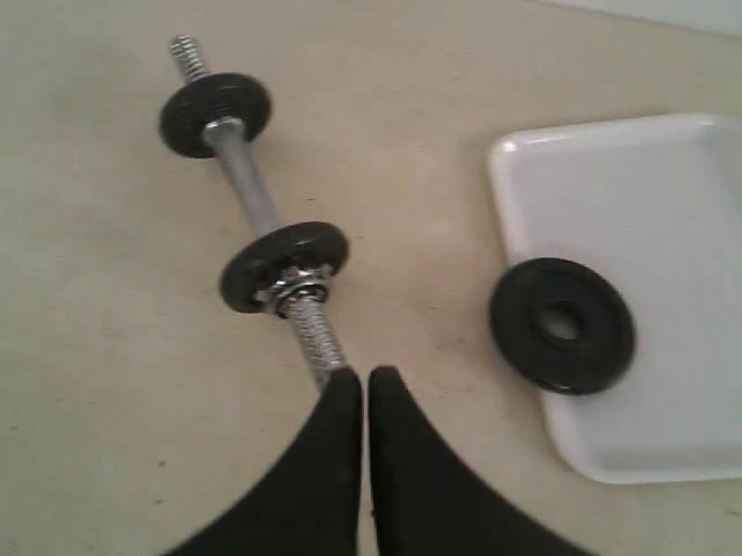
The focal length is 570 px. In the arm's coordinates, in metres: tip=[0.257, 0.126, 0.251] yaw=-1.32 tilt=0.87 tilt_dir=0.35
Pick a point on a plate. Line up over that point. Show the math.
Plate: at (562, 326)
Where the gripper would land: (410, 513)
Gap right in the picture ≈ 0.104 m
Gap up in the picture ≈ 0.111 m
Picture right, in the arm's axes = (cos(yaw), sin(yaw)) = (cos(-1.32), sin(-1.32)) = (0.248, -0.969)
Picture up, in the arm's axes = (-sin(yaw), cos(yaw)) = (0.969, 0.248)
Move = gap right × picture right + gap up × picture up = 0.104 × (0.248, -0.969) + 0.111 × (0.969, 0.248) = (0.133, -0.073) m
New position = tip + move = (0.257, 0.126) + (0.133, -0.073) = (0.390, 0.053) m
Distance to move = √(0.133² + (-0.073)²) = 0.152 m
Lined up before moving (within 0.02 m)? 0.152 ≥ 0.02, so no
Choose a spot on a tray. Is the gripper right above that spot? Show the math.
Tray: at (649, 197)
Where the gripper would land: (410, 513)
Gap right in the picture ≈ 0.190 m
Gap up in the picture ≈ 0.221 m
Picture right, in the arm's axes = (cos(yaw), sin(yaw)) = (cos(-1.32), sin(-1.32)) = (0.248, -0.969)
Picture up, in the arm's axes = (-sin(yaw), cos(yaw)) = (0.969, 0.248)
Move = gap right × picture right + gap up × picture up = 0.190 × (0.248, -0.969) + 0.221 × (0.969, 0.248) = (0.261, -0.129) m
New position = tip + move = (0.257, 0.126) + (0.261, -0.129) = (0.518, -0.003) m
Distance to move = √(0.261² + (-0.129)²) = 0.291 m
Lined up (within 0.02 m)? 0.291 ≥ 0.02, so no
